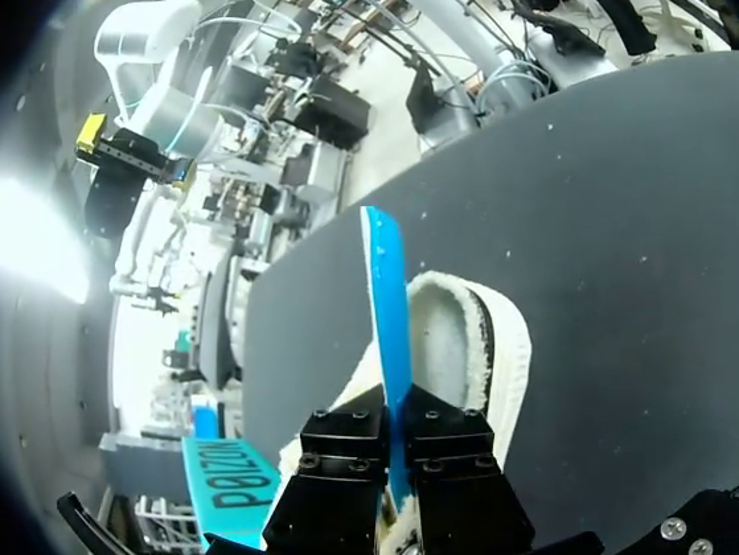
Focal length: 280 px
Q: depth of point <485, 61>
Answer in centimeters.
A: 63.1 cm.
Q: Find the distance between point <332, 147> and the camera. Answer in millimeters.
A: 1983 mm.
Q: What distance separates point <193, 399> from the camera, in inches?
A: 52.9 in.
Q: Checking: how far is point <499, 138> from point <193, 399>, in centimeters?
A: 186.4 cm.
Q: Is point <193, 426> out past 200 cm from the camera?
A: No.
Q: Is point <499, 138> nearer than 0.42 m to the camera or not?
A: Yes.
